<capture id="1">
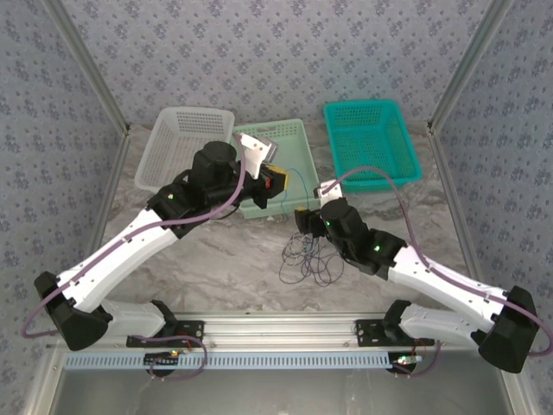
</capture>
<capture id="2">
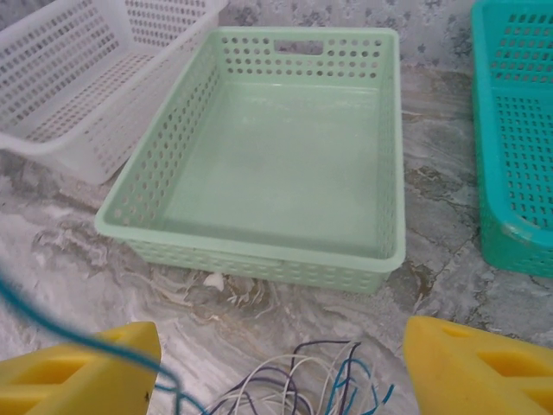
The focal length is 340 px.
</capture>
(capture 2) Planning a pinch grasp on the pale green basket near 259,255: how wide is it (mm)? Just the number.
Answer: 253
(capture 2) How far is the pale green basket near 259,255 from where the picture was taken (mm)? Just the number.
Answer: 253
